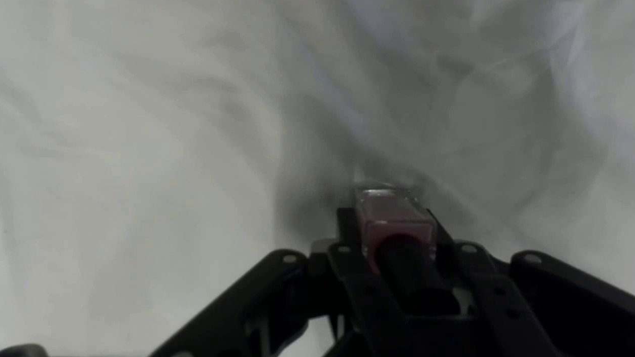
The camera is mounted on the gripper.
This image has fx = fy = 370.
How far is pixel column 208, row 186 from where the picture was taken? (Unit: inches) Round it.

From where the picture was taken, pixel column 208, row 186 is about 7 inches away.

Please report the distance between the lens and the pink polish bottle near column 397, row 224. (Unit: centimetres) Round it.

The camera is separated from the pink polish bottle near column 397, row 224 by 14 centimetres.

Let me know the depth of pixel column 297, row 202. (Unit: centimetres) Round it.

From the viewpoint of this photo, pixel column 297, row 202 is 18 centimetres away.

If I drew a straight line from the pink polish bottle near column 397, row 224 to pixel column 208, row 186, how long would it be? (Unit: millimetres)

Measured point to point, the pink polish bottle near column 397, row 224 and pixel column 208, row 186 are 94 millimetres apart.

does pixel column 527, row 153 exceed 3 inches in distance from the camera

Yes

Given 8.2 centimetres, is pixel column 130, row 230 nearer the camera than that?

No

